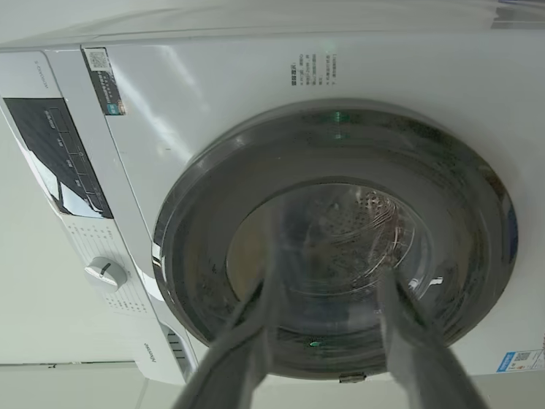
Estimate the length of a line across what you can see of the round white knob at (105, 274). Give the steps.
Actual size ≈ 5.2 cm
Endpoints: (92, 261), (118, 287)
Size in pixels = √((118 - 92)² + (287 - 261)²) = 37 px
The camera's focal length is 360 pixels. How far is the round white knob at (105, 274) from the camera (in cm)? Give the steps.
Depth = focal length × actual size / size in pixels = 360 × 5.2 / 37 = 50.6 cm
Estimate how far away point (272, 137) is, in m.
0.36
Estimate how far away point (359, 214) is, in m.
0.52
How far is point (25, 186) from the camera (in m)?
1.06
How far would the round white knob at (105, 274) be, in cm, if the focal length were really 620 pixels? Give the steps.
Depth = focal length × actual size / size in pixels = 620 × 5.2 / 37 = 87.1 cm
